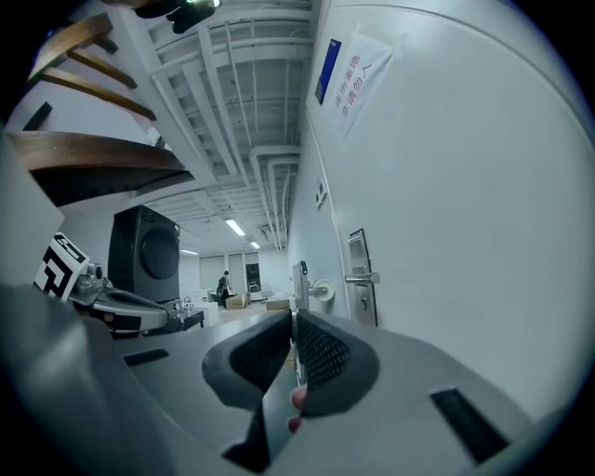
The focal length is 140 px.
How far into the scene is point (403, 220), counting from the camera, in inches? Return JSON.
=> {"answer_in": 8.9}
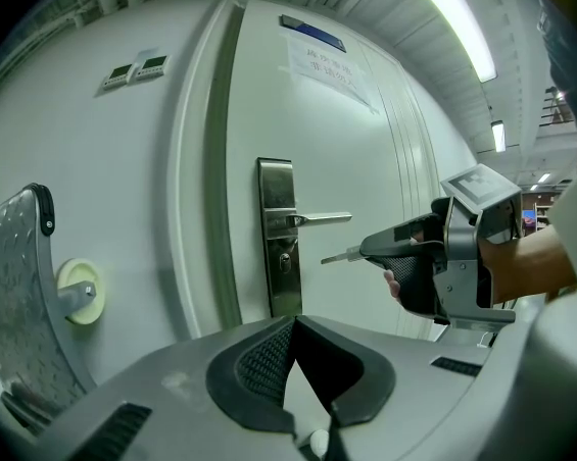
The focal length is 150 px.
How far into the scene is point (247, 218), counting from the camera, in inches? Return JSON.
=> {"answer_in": 11.0}
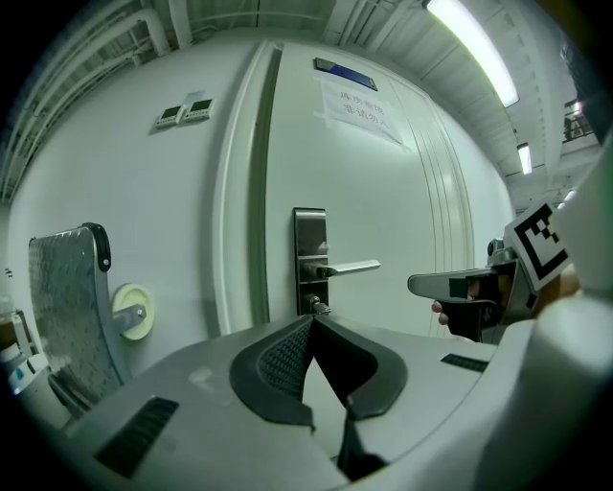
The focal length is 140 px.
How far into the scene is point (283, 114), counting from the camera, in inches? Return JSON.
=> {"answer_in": 11.8}
